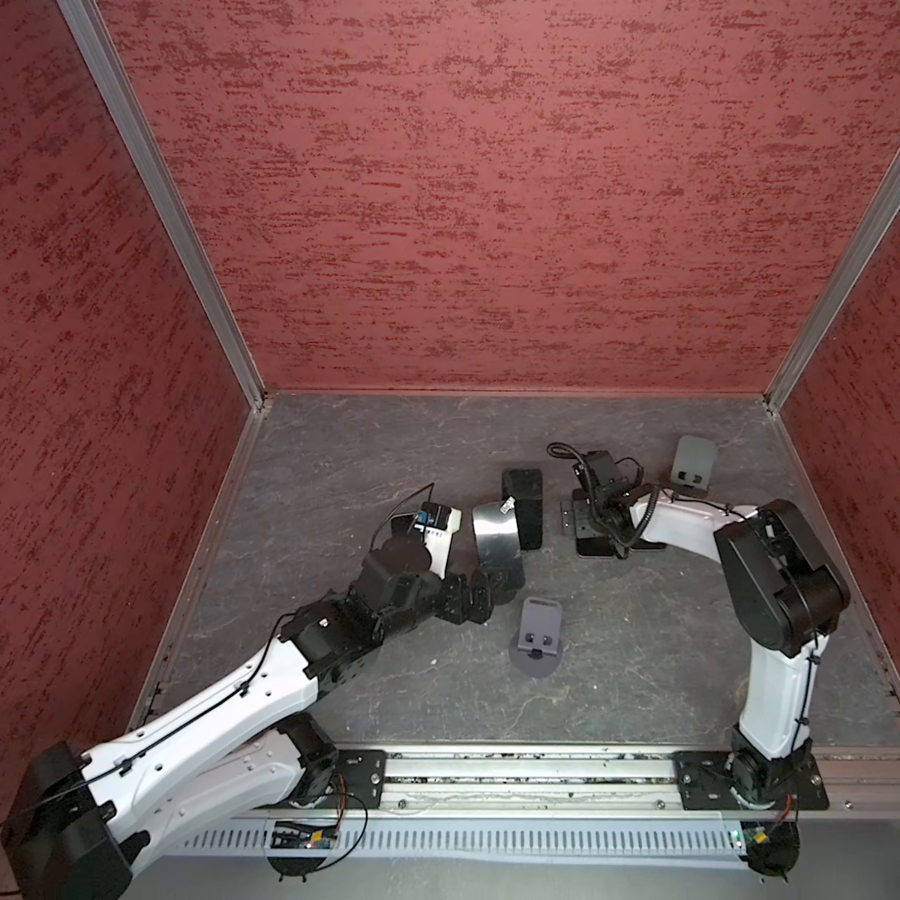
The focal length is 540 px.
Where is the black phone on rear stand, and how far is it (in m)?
(526, 487), 0.940 m
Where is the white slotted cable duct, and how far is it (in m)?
(241, 841), 0.716 m
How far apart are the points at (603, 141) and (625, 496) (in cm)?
54.3
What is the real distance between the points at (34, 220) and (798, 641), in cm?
98.3
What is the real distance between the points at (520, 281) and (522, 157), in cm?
22.7
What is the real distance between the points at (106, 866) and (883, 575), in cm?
110.6
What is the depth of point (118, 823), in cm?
41.0
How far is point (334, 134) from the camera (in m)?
0.834
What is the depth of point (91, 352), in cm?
75.5
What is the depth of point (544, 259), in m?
0.994
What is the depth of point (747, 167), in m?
0.874
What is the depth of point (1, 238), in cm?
62.0
